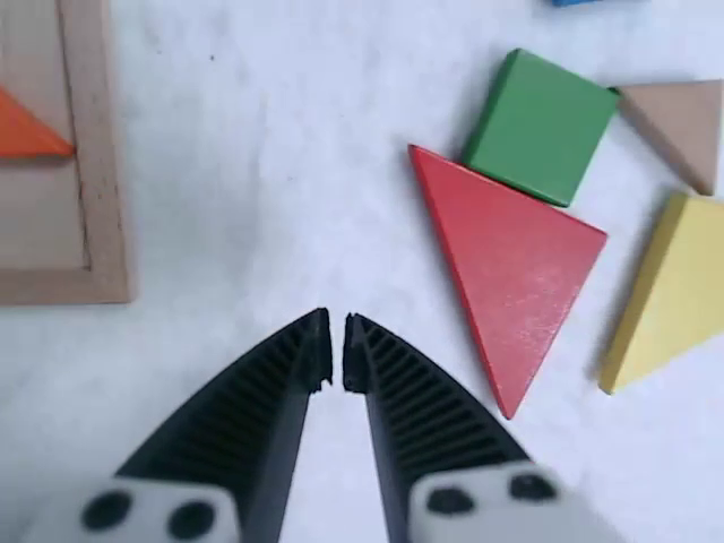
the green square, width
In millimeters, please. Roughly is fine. 36 millimeters.
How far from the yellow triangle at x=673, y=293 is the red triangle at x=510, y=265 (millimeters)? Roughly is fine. 56 millimeters.
